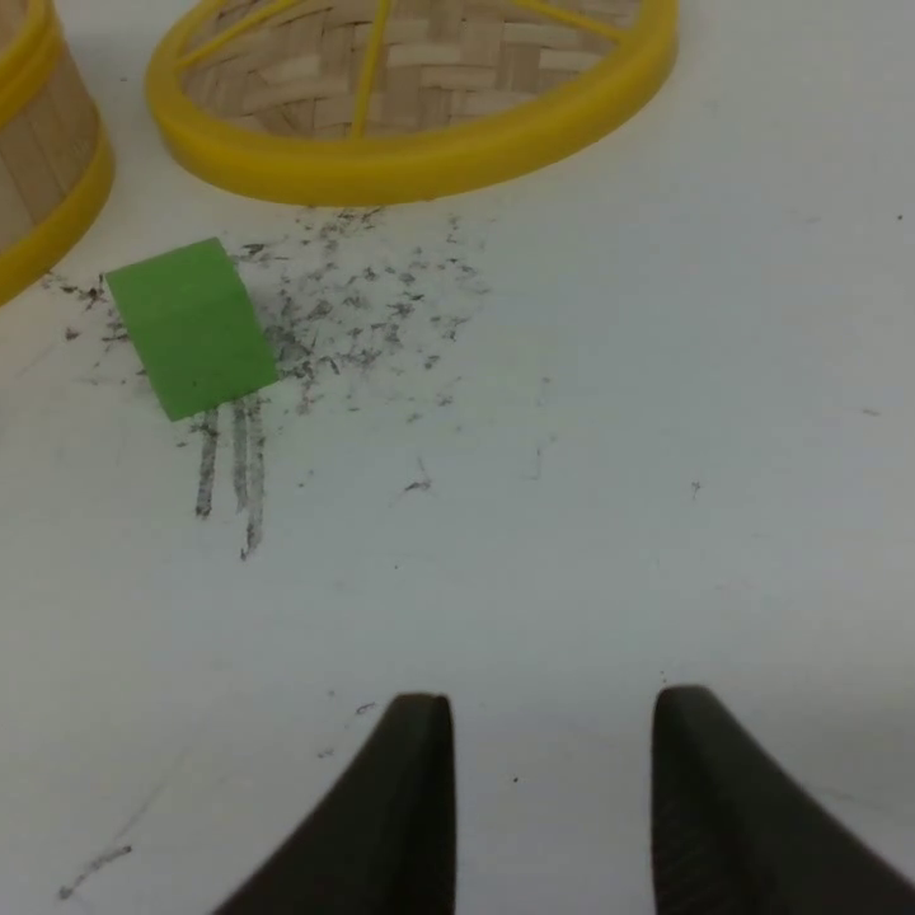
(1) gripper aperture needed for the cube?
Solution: 3.5 cm.
